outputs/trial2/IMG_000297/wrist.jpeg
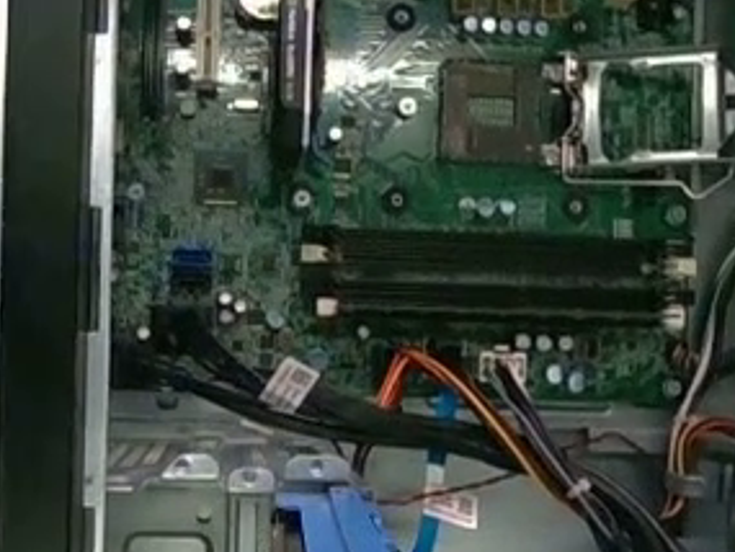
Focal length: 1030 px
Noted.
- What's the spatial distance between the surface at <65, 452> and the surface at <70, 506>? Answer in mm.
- Around 14 mm
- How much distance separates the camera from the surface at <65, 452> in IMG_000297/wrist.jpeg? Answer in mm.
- Around 248 mm
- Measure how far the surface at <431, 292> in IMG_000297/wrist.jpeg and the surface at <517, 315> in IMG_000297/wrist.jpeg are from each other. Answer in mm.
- Around 36 mm
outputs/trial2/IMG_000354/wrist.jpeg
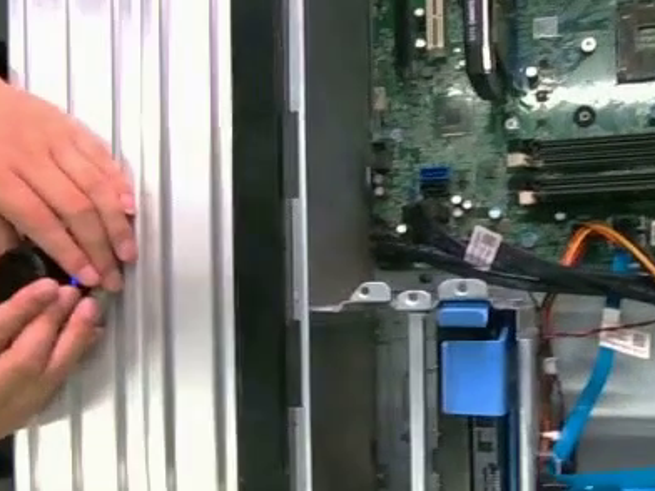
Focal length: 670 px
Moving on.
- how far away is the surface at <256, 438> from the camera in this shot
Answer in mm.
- Around 239 mm
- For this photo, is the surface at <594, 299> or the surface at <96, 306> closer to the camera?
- The surface at <594, 299>
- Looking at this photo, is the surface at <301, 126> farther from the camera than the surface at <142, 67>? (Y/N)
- N
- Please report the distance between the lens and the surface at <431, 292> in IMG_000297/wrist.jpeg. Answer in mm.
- Around 415 mm
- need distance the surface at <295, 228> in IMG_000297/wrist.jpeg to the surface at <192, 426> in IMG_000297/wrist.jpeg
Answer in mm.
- Around 91 mm
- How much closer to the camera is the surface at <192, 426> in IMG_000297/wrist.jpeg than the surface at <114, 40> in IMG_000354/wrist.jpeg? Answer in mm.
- 88 mm
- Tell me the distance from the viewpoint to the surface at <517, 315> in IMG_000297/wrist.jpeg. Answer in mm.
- Around 421 mm
